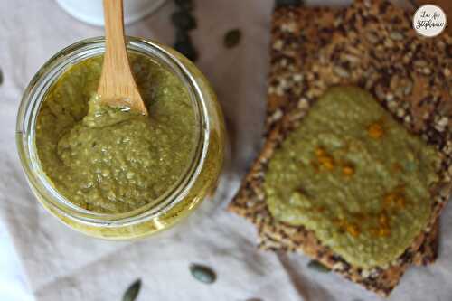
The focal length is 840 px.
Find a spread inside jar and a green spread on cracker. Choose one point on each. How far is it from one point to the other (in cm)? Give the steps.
Spread inside jar: pixel (115, 138), depth ≈ 32.7 cm
Green spread on cracker: pixel (353, 179), depth ≈ 39.1 cm
Difference across the image ≈ 10.4 cm
Depth difference = 39.1 − 32.7 = 6.4 cm
Straight-line distance = √(difference across the image² + depth difference²) = √(10.4² + 6.4²) = 12.2 cm
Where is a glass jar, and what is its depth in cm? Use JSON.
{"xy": [170, 200], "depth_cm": 32.4}
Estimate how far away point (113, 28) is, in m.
0.331
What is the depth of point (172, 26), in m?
0.420
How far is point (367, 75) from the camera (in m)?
0.402
